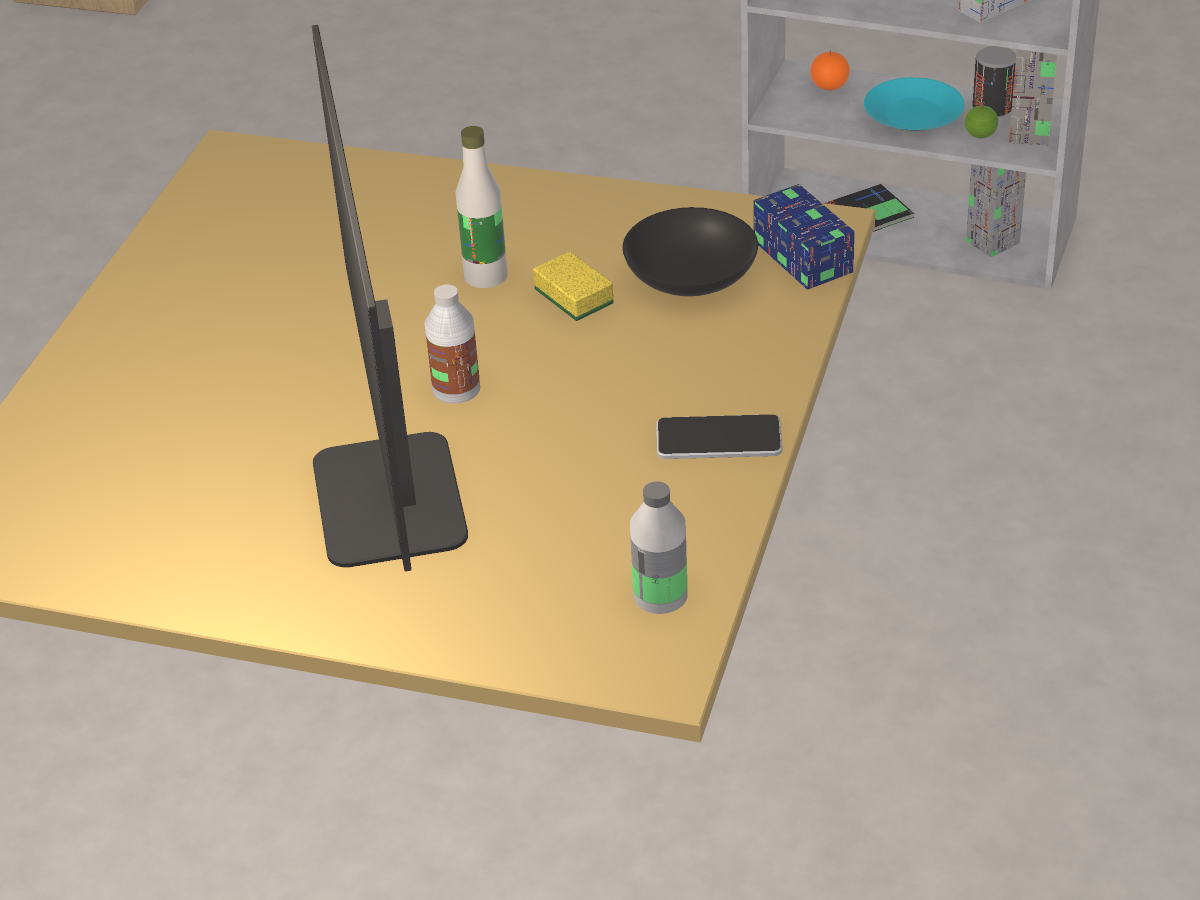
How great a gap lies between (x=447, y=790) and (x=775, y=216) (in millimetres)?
953

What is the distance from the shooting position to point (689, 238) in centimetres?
316.5

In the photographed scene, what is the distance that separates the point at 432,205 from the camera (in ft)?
10.772

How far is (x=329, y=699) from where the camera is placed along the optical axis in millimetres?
3457

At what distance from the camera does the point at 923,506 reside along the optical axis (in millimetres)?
3729

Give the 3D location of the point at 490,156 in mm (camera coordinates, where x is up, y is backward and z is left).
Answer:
(590, -4594, 220)

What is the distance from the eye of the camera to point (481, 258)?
3091mm

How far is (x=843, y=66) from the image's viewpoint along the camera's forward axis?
4.204 meters

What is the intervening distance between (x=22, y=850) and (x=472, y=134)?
1212 millimetres

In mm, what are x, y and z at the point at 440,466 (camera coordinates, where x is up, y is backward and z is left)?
(-20, -2823, 197)

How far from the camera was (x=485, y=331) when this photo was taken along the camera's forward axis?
3.047 meters

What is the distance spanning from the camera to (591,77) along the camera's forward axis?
4.810 metres

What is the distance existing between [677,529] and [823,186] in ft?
6.578

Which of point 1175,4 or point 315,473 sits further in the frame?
point 1175,4

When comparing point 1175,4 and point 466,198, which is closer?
point 466,198

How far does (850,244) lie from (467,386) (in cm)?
56.5

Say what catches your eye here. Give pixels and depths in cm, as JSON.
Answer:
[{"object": "bowl", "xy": [690, 250], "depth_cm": 315.9}, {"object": "phone", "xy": [719, 436], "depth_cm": 284.5}]

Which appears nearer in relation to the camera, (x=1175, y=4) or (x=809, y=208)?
(x=809, y=208)
